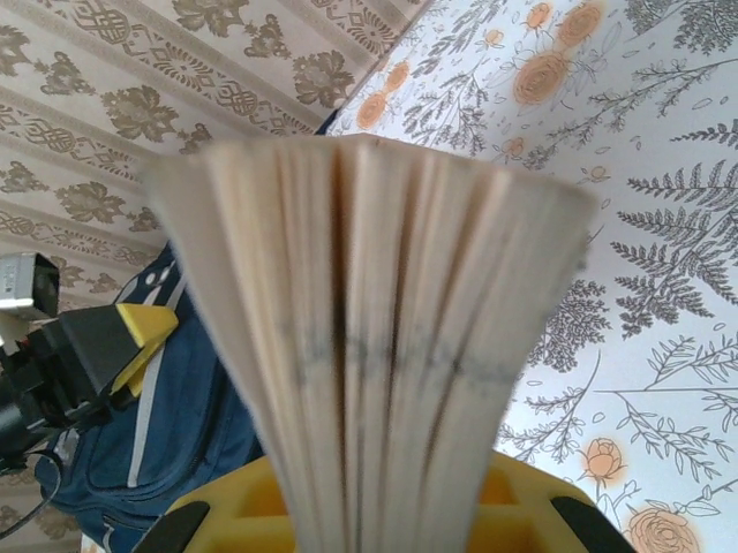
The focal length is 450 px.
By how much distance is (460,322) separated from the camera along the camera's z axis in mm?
54

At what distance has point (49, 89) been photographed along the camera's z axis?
0.429 meters

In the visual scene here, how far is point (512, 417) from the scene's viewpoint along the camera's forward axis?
0.268m

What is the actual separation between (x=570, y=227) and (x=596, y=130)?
26.4cm

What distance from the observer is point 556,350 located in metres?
0.259

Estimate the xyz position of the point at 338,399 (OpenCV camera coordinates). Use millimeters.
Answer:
(-4, 15, 55)

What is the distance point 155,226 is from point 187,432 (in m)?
0.366

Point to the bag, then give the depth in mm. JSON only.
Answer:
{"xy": [186, 451], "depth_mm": 303}

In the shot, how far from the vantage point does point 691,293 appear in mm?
220

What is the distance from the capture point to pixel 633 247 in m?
0.244

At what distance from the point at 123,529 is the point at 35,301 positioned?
8.07 inches

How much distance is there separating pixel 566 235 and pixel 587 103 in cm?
27.9

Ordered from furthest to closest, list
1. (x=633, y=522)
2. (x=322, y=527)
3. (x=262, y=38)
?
(x=262, y=38)
(x=633, y=522)
(x=322, y=527)

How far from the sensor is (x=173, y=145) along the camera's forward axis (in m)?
0.508

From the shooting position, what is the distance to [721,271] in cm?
21.3

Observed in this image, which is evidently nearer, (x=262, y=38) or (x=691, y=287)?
(x=691, y=287)

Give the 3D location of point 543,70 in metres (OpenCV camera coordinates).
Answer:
(0.121, -0.146, 0.317)
